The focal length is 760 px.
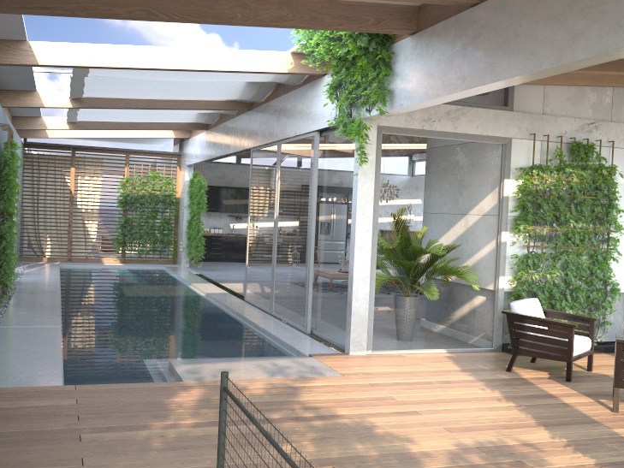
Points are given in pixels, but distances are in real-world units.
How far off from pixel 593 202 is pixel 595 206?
118 mm

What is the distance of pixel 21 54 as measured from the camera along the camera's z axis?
8699 mm

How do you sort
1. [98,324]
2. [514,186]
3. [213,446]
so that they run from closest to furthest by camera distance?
[213,446] → [514,186] → [98,324]

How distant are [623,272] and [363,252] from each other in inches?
148

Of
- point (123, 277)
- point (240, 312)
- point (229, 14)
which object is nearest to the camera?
point (229, 14)

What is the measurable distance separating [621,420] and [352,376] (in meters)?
2.56

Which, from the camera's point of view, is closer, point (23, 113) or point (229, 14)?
point (229, 14)

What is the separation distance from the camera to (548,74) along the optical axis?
547 cm

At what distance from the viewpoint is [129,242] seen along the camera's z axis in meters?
21.0

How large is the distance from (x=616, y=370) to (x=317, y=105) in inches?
209

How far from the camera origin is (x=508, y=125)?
30.3ft

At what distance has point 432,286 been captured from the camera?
9.07 m

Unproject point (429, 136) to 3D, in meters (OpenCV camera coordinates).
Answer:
(1.39, -1.16, 8.93)

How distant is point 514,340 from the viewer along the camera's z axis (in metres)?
8.06

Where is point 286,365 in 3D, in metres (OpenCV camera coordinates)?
(-0.27, 1.38, 7.99)

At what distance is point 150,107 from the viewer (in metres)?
13.3

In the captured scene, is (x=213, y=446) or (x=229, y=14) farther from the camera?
(x=229, y=14)

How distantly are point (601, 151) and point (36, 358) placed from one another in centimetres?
723

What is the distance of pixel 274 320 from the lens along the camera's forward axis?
11.4 metres

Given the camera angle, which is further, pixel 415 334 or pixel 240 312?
pixel 240 312

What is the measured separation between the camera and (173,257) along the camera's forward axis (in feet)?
70.6

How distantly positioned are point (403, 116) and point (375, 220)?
1.25 m

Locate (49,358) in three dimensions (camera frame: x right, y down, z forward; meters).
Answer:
(-2.70, 1.28, 7.94)
